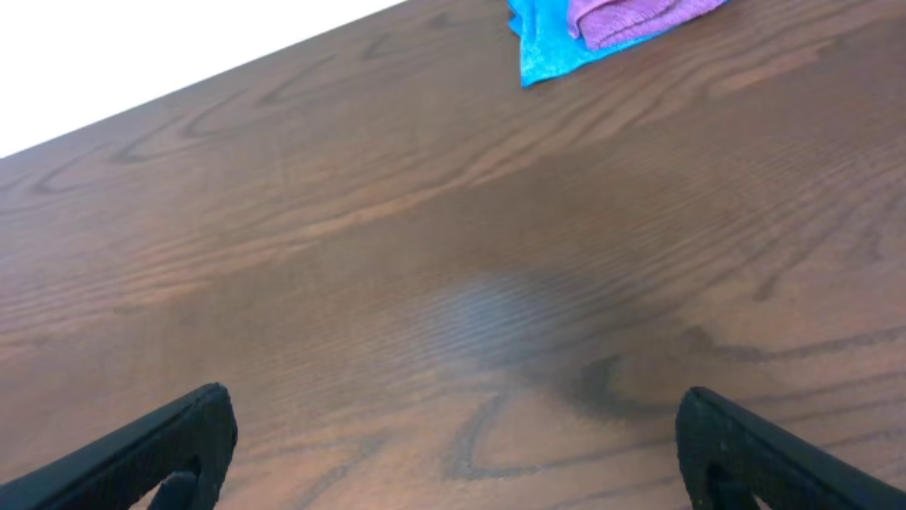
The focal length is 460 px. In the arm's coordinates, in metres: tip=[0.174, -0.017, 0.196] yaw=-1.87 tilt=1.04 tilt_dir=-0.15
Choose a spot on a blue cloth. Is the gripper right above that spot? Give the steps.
Blue cloth: pixel (555, 54)
Going straight down, the gripper lands: below the picture
Error right in the picture ≈ 0.058 m
Error up in the picture ≈ 0.390 m
Picture right, in the arm's axes = (cos(yaw), sin(yaw)) = (cos(-1.87), sin(-1.87)) = (-0.295, -0.956)
Picture up, in the arm's axes = (-sin(yaw), cos(yaw)) = (0.956, -0.295)
Move = error right * picture right + error up * picture up = 0.058 * (-0.295, -0.956) + 0.390 * (0.956, -0.295) = (0.356, -0.170) m
Target = tip + move = (0.174, -0.017) + (0.356, -0.170) = (0.530, -0.187) m
Length of the move = sqrt(0.356^2 + (-0.170)^2) = 0.395 m
Lined up (within 0.02 m)? 0.395 >= 0.02, so no
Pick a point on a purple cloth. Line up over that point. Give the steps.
Purple cloth: pixel (612, 21)
Going straight down, the gripper lands: below the picture
Error right in the picture ≈ 0.112 m
Error up in the picture ≈ 0.399 m
Picture right, in the arm's axes = (cos(yaw), sin(yaw)) = (cos(-1.87), sin(-1.87)) = (-0.295, -0.956)
Picture up, in the arm's axes = (-sin(yaw), cos(yaw)) = (0.956, -0.295)
Move = error right * picture right + error up * picture up = 0.112 * (-0.295, -0.956) + 0.399 * (0.956, -0.295) = (0.348, -0.225) m
Target = tip + move = (0.174, -0.017) + (0.348, -0.225) = (0.522, -0.242) m
Length of the move = sqrt(0.348^2 + (-0.225)^2) = 0.414 m
Lined up already (within 0.02 m)? 0.414 >= 0.02, so no
